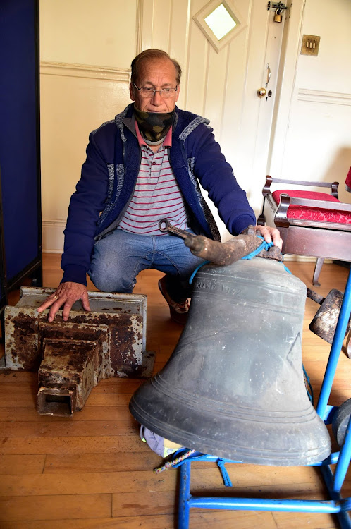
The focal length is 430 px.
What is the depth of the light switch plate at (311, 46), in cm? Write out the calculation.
Endpoints: (311, 35), (309, 55)
Real span ≈ 14.0 cm
Span in pixels = √((311 − 309)² + (55 − 35)²) = 20 px
Depth = focal length × real span ÷ span in pixels = 430 × 14.0 ÷ 20 = 301.0 cm
